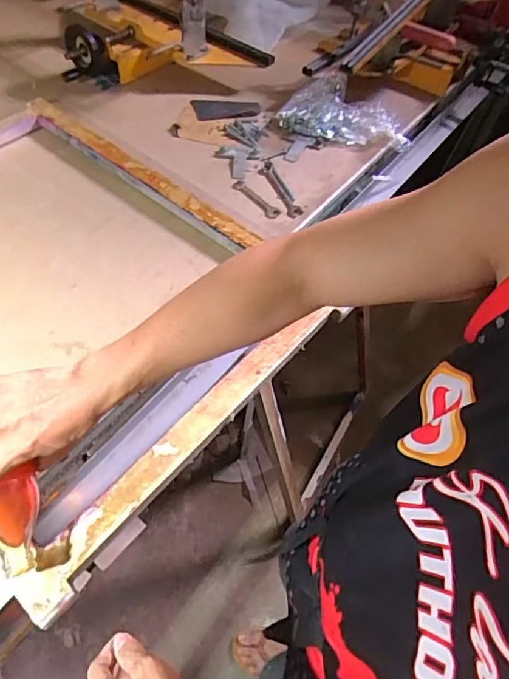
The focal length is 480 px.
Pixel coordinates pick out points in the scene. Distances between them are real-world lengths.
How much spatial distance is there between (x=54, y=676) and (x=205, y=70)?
1.43 m

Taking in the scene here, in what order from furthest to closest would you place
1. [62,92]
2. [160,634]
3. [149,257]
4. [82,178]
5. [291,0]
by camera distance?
[160,634]
[291,0]
[62,92]
[82,178]
[149,257]

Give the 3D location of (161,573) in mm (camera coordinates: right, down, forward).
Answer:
(-249, 613, 1287)

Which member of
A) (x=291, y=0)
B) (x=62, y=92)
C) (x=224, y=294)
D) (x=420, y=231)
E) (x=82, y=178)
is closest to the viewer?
(x=420, y=231)

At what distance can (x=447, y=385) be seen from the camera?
14.25 inches

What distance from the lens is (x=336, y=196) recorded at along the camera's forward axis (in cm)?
85.6

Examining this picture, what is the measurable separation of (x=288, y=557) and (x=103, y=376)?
330 mm

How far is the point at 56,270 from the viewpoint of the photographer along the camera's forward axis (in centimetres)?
70.8

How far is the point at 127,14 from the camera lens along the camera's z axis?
1003mm

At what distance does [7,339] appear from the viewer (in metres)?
0.64

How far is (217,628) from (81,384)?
3.425 feet

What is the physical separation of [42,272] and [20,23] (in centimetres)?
85.7

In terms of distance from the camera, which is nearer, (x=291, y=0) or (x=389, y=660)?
(x=389, y=660)

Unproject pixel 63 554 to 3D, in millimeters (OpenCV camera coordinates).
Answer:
(-192, 212, 478)

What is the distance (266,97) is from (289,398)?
0.91 m

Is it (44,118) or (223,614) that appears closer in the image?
(44,118)

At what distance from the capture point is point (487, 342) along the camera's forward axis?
0.30 m

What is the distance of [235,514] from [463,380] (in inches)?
45.44

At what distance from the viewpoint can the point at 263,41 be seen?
1.15 meters

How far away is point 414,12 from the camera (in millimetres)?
950

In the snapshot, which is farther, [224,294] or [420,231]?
[224,294]

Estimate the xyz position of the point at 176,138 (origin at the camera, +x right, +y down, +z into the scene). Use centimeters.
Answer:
(-15.3, -39.1, 89.3)

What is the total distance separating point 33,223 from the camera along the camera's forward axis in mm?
743
